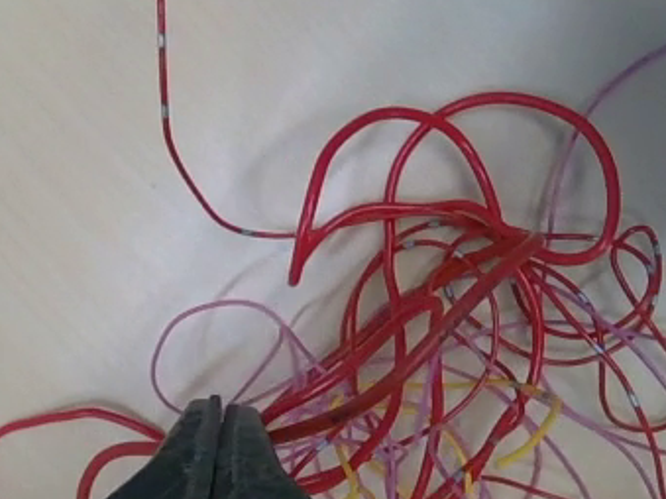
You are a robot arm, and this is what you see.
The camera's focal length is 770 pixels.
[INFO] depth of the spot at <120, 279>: 8.5 inches
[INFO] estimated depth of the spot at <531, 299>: 7.7 inches
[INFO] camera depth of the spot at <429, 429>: 8.1 inches
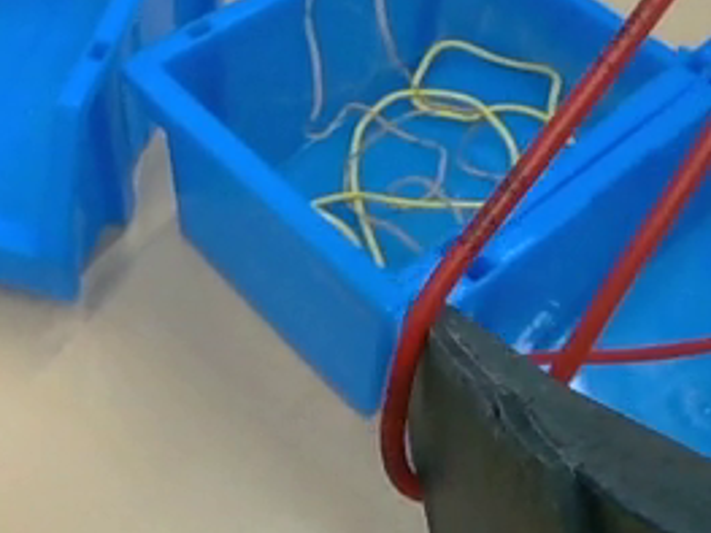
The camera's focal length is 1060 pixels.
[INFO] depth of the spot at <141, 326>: 18.2 inches
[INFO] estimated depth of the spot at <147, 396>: 17.5 inches
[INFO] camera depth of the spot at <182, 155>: 16.4 inches
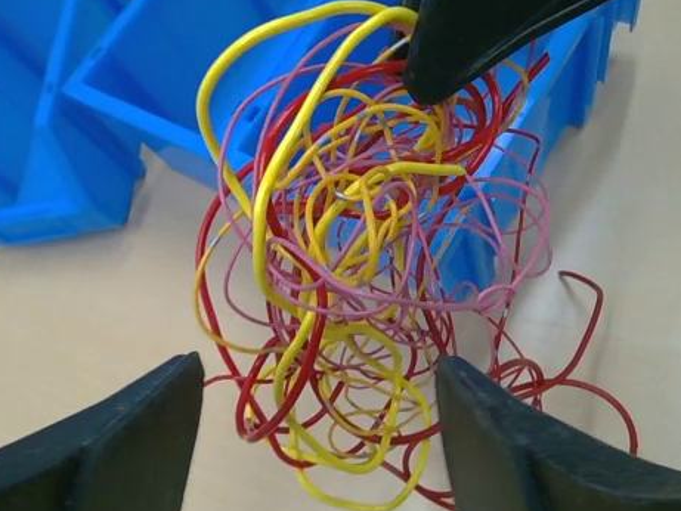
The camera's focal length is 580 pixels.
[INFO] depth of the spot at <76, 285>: 18.8 inches
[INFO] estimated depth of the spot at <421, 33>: 5.6 inches
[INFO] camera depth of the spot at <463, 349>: 14.2 inches
